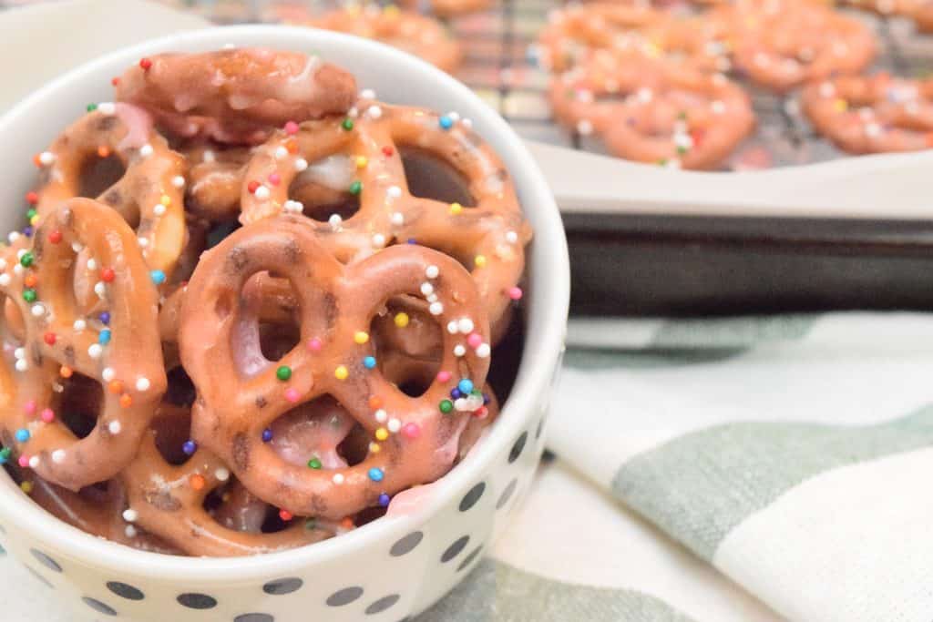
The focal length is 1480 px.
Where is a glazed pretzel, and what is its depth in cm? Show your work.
Location: (322, 364)
Endpoints: (186, 306), (460, 423)
Apparent size = sqrt((460 - 186)^2 + (423 - 306)^2) = 298 px
Actual size ≈ 4.7 cm
Depth = focal length * actual size / apparent size = 1480 * 4.7 / 298 = 23.3 cm
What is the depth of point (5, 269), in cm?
24.3
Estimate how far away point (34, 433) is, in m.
0.236
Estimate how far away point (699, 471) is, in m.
0.308
